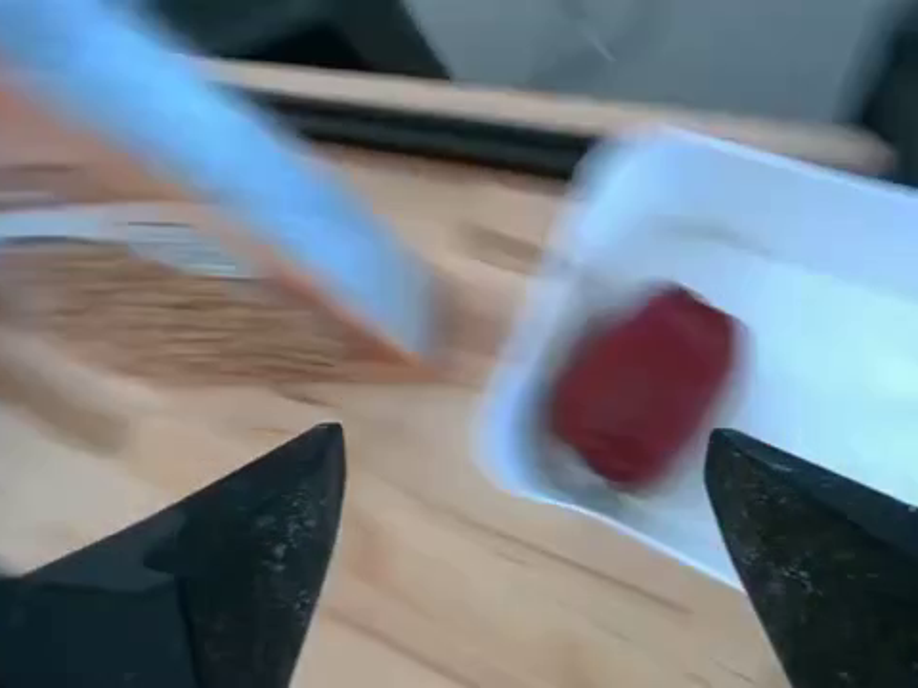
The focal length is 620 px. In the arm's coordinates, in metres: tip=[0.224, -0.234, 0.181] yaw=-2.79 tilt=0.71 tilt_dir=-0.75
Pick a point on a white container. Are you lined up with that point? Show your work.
White container: pixel (848, 364)
Going straight down, the gripper lands at: (627, 485)
Gap right in the picture ≈ 0.082 m
Gap up in the picture ≈ 0.047 m
Picture right, in the arm's axes = (cos(yaw), sin(yaw)) = (cos(-2.79), sin(-2.79)) = (-0.939, -0.344)
Picture up, in the arm's axes = (-sin(yaw), cos(yaw)) = (0.344, -0.939)
Move = gap right · picture right + gap up · picture up = 0.082 · (-0.939, -0.344) + 0.047 · (0.344, -0.939) = (-0.061, -0.072) m
Goal = tip + move = (0.224, -0.234) + (-0.061, -0.072) = (0.163, -0.306) m
Length of the move = √((-0.061)² + (-0.072)²) = 0.094 m
Lined up (within 0.02 m)? 0.094 ≥ 0.02, so no
